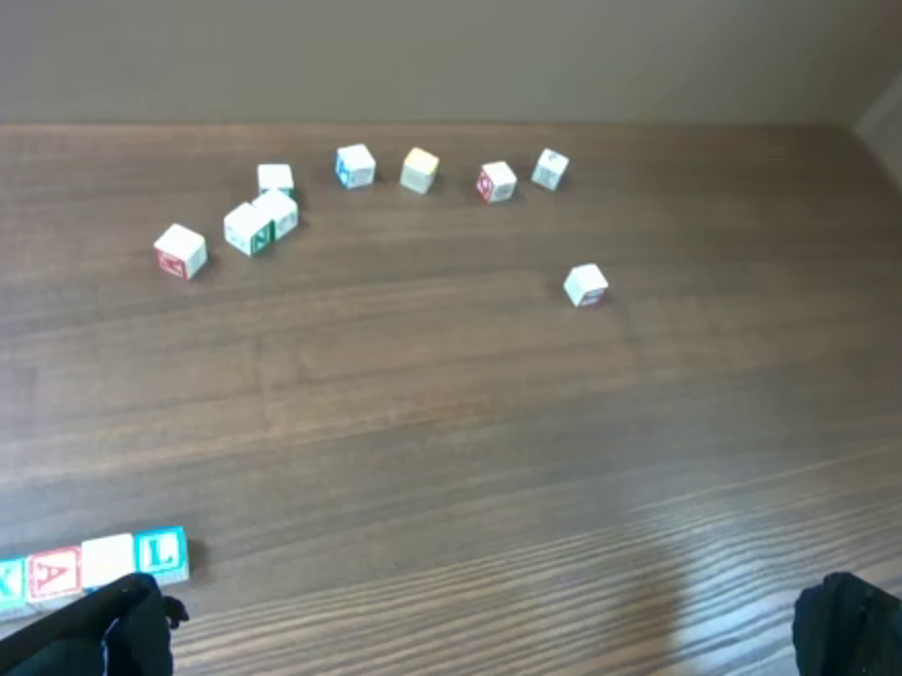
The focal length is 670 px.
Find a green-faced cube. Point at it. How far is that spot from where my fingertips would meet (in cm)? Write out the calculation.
Where the fingertips would meet: pixel (487, 608), depth: about 9.5 cm
Green-faced cube: pixel (161, 543), depth: about 44.5 cm
Forward = object depth - fingertip depth = 44.5 - 9.5 = 35.0 cm
Right of the fingertips: about -22.2 cm
Down from the fingertips: about 8.1 cm
Distance = sqrt(forward^2 + right^2 + down^2) = sqrt(35.0^2 + (-22.2)^2 + 8.1^2) = 42.2 cm
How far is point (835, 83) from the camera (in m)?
0.94
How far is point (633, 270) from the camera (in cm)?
74.1
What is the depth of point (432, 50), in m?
0.70
